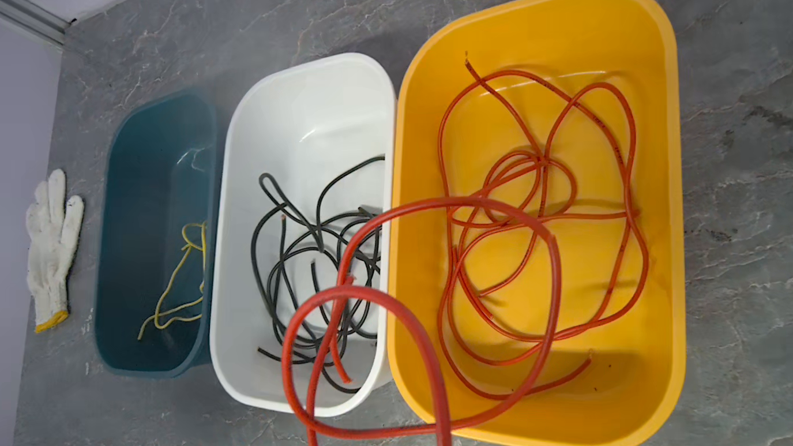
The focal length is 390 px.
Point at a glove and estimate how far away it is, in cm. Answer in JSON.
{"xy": [52, 223], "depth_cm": 55.1}
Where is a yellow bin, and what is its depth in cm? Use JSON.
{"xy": [594, 31], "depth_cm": 24.0}
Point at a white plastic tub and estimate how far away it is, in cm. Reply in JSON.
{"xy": [314, 115], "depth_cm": 35.1}
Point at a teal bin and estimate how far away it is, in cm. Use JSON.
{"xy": [164, 163], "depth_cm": 43.7}
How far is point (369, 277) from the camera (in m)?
0.323
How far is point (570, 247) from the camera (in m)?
0.269
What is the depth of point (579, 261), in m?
0.266
